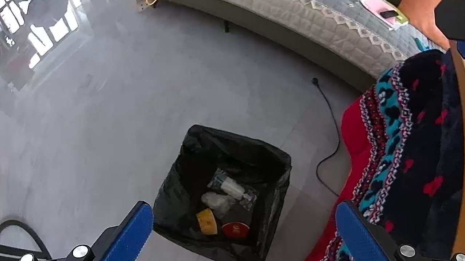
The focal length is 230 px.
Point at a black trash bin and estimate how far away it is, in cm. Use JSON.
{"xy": [262, 167], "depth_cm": 70.9}
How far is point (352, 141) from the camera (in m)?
0.74
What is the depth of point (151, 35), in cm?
115.7
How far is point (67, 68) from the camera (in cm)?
105.1
